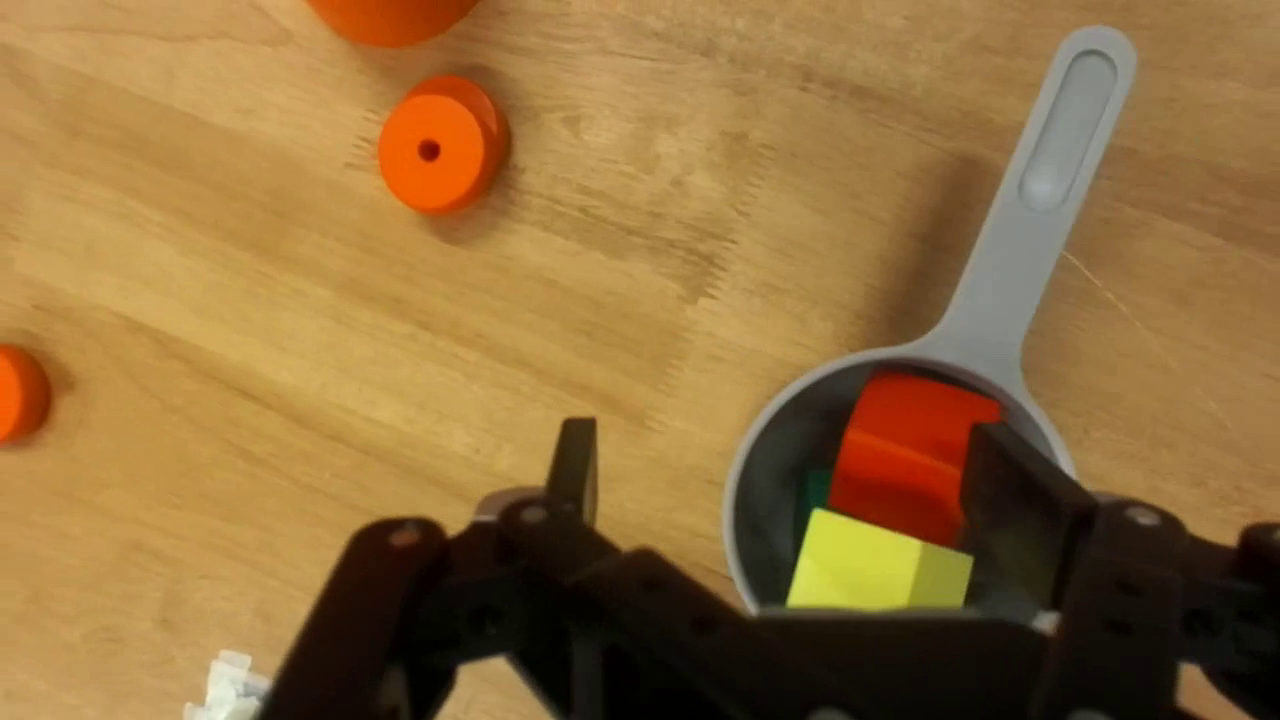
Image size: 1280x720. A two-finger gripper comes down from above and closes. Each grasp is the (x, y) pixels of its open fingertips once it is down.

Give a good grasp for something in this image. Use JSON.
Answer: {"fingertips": [[370, 144], [536, 157]]}

